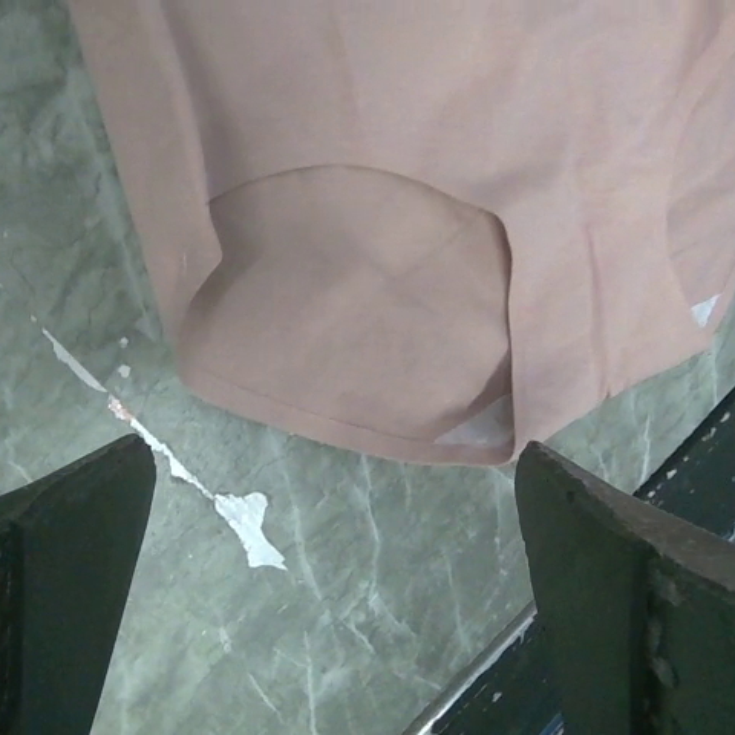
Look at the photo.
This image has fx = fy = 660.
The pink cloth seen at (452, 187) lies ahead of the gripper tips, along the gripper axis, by 11.5 centimetres.
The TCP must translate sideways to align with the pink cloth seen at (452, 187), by 3.8 centimetres to the right.
